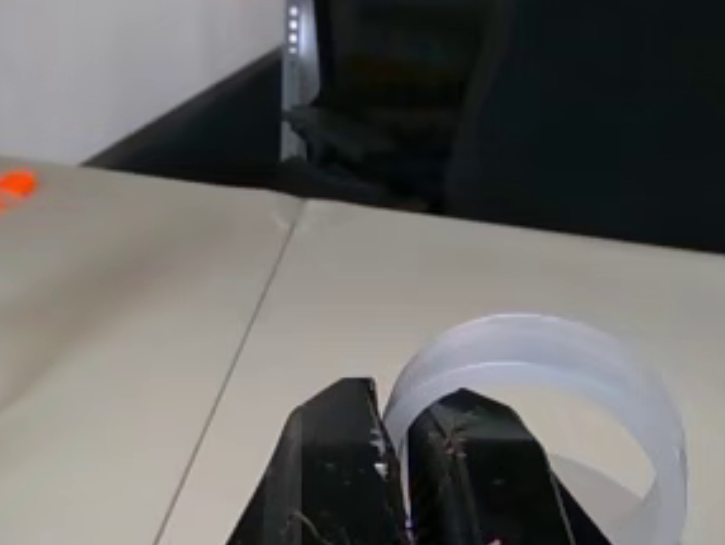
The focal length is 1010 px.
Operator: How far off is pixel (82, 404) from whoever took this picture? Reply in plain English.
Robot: Pixel (82, 404) lies at roughly 48.2 cm from the camera.
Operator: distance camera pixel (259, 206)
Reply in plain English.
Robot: Looking through the camera, pixel (259, 206) is about 73.7 cm away.
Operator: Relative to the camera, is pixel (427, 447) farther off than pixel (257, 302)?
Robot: no
